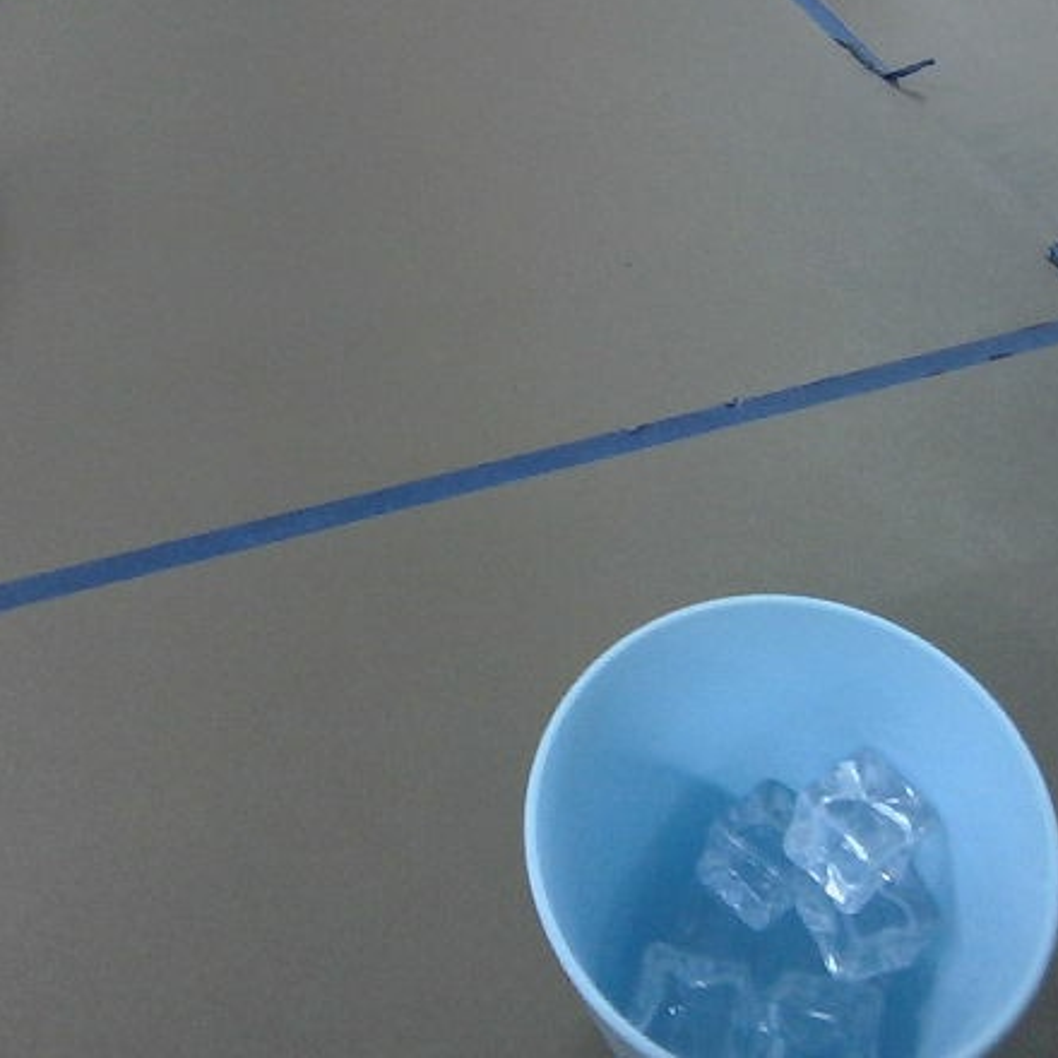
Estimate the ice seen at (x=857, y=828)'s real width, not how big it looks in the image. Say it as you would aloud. twenty-three millimetres
